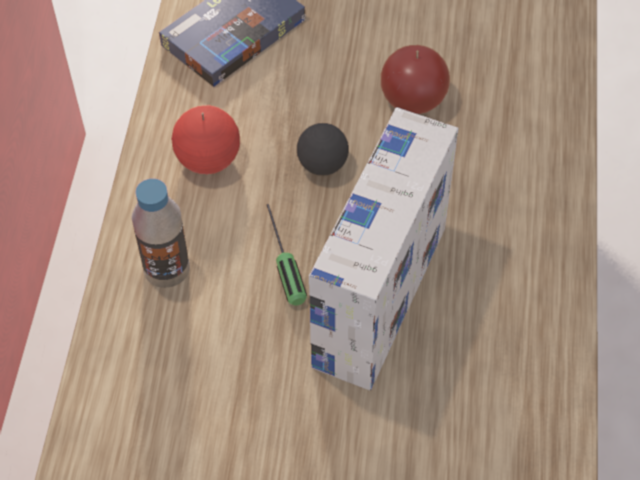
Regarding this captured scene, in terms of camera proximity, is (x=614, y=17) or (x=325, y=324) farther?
(x=614, y=17)

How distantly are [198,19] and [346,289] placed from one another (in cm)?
51.0

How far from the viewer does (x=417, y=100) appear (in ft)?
4.50

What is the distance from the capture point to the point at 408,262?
1.18 m

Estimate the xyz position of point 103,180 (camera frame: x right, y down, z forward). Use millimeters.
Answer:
(-415, -114, 2415)

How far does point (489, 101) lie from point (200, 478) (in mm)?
547

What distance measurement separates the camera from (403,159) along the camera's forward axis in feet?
3.83

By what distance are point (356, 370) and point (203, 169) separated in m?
0.29

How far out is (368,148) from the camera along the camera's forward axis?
4.564ft

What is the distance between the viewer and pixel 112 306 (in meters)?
1.28

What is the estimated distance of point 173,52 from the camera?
1462 millimetres

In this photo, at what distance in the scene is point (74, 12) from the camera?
266.1 cm

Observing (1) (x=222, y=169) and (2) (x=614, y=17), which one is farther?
(2) (x=614, y=17)

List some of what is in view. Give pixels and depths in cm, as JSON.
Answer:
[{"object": "box", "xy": [228, 34], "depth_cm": 145.5}, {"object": "bottle", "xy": [160, 235], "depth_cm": 121.4}]

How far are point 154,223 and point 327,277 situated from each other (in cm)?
20.4

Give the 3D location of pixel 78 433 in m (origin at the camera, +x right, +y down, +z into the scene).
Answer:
(-0.230, 0.184, 1.202)

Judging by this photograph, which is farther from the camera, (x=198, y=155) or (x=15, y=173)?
(x=15, y=173)

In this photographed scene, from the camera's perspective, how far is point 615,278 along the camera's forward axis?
2285 millimetres
